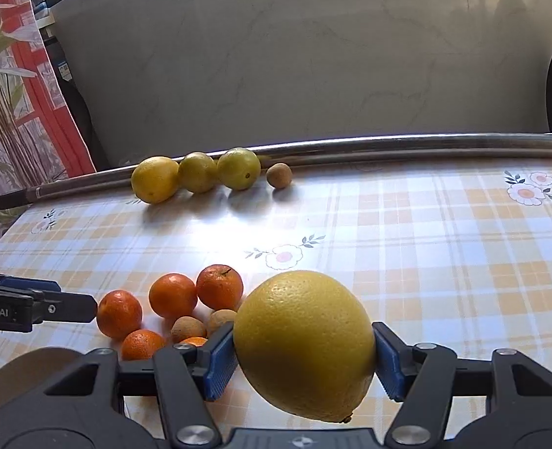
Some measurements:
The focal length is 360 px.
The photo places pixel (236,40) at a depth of 50.1 in.
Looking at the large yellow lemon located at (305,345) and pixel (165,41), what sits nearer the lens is the large yellow lemon located at (305,345).
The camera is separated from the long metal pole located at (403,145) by 14.8 in.
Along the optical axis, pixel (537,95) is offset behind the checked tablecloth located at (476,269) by 33.7 in.
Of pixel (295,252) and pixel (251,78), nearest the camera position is pixel (295,252).
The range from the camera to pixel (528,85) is 42.9 in.
